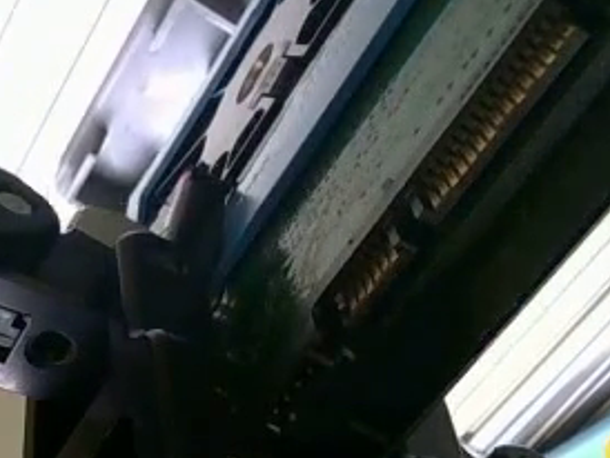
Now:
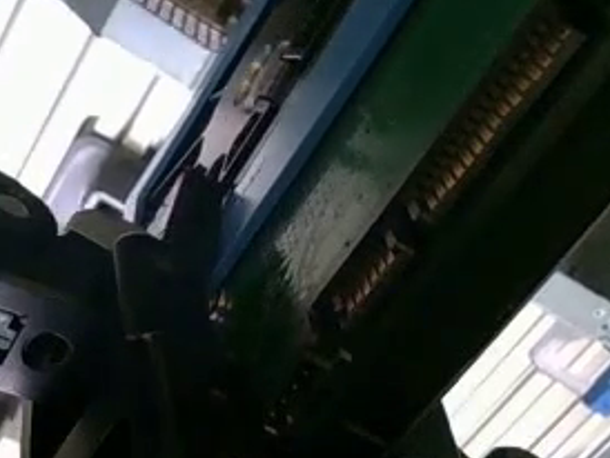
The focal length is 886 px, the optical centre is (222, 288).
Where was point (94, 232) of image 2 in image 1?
on the gripper
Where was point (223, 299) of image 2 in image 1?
moved
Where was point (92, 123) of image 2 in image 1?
out of view
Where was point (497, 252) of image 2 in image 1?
on the gripper
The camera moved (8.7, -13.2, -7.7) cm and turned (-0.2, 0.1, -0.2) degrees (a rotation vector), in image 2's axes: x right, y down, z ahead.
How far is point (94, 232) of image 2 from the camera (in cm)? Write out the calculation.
Match in image 1: it moves with the camera, so can't triangulate
Estimated depth ≈ 13.1 cm
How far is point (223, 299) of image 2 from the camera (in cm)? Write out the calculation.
Match in image 1: it moved, so can't triangulate
Estimated depth ≈ 13.4 cm
